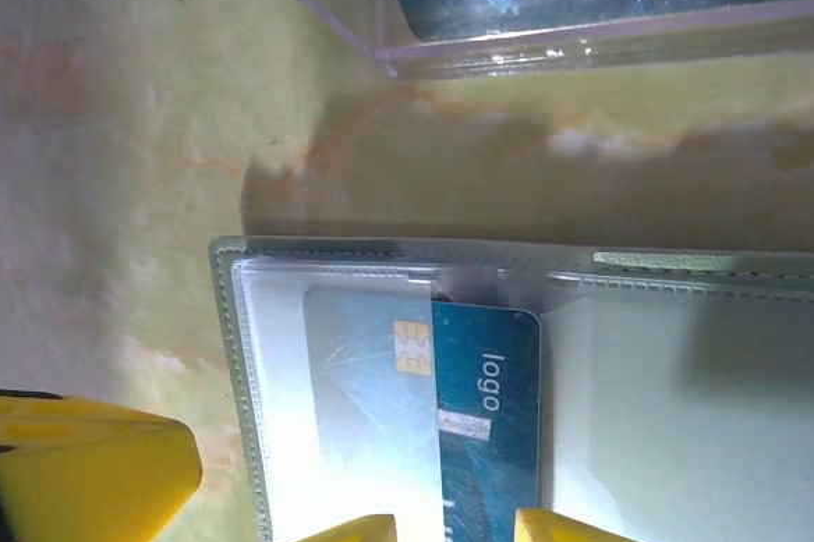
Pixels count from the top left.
To aim at the blue credit card near (x=378, y=346), where should the TCP go, across and up or down? Answer: left: 16mm, up: 20mm
distance from fingertips to the card holder near (x=715, y=381)? Answer: ~50mm
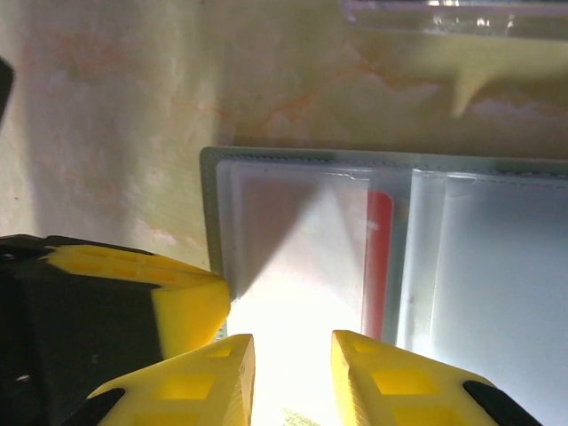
To aim at the red credit card near (x=379, y=204), where should the TCP go, across and up or down? Answer: right: 27mm, up: 30mm
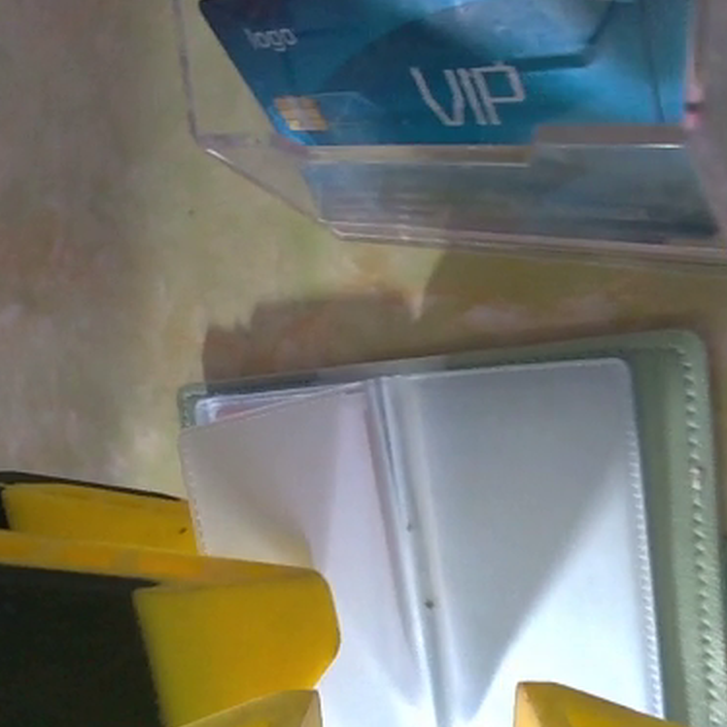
To aim at the blue credit card near (x=370, y=51), where should the TCP go, across and up or down? Answer: left: 8mm, up: 77mm
